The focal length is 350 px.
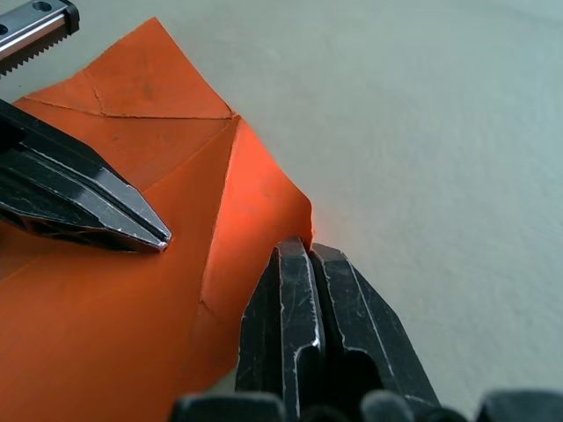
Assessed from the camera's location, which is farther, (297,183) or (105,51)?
(105,51)

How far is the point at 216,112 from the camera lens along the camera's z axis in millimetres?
144

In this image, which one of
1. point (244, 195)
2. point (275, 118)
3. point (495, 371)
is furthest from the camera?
point (275, 118)

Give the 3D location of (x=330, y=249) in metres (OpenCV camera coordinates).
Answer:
(0.013, 0.010, 0.090)

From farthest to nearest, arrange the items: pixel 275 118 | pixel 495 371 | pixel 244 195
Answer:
pixel 275 118 > pixel 244 195 > pixel 495 371

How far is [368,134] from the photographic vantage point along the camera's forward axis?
0.134 metres

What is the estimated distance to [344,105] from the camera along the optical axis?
141 millimetres

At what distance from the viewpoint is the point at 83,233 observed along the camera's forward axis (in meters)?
0.107

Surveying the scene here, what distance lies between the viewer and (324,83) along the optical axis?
14.7 cm

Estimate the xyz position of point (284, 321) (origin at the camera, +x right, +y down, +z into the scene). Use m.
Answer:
(0.001, 0.020, 0.062)

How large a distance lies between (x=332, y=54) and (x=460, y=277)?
0.108 m

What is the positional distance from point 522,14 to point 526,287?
0.123m

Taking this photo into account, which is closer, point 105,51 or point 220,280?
point 220,280

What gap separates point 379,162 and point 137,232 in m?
0.087

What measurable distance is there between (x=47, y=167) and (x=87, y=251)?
31mm

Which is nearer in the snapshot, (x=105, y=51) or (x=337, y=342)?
(x=337, y=342)

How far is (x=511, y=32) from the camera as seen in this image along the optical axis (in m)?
0.145

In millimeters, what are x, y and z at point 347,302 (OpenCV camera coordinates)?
(13, 18, 66)

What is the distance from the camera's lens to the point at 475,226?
4.42 inches

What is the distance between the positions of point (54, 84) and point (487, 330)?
19.7 cm

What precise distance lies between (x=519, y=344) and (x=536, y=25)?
0.439 ft

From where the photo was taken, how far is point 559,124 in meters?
0.124

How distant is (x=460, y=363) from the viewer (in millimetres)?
95
